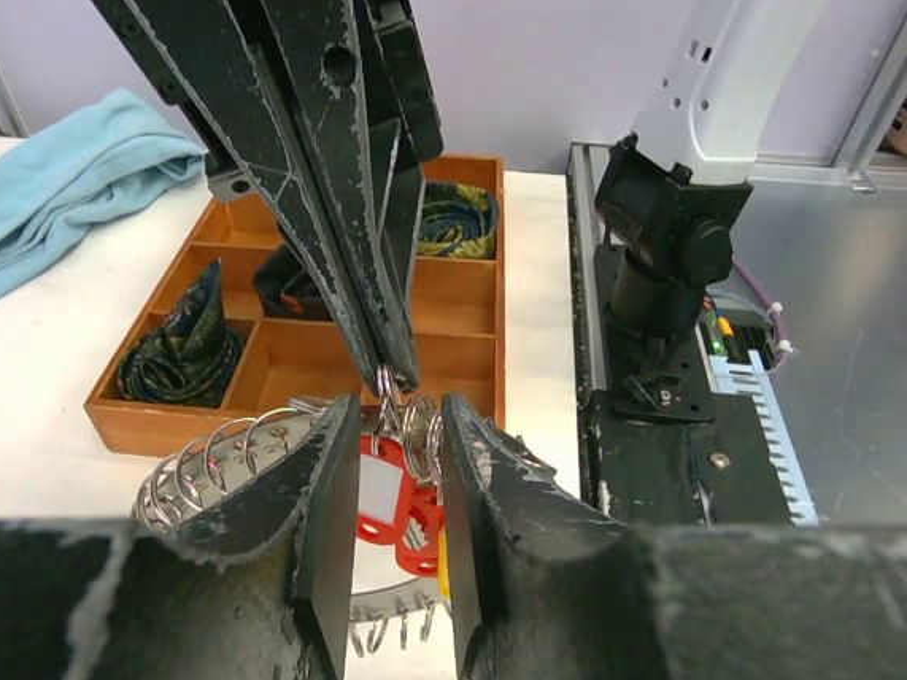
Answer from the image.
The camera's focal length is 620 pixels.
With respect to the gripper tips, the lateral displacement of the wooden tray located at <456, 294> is 4 centimeters right.
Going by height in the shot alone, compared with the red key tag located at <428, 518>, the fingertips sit higher.
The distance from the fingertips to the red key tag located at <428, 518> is 3 centimeters.
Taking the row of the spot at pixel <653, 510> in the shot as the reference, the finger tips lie above it.
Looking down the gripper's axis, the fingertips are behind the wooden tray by 26 centimeters.
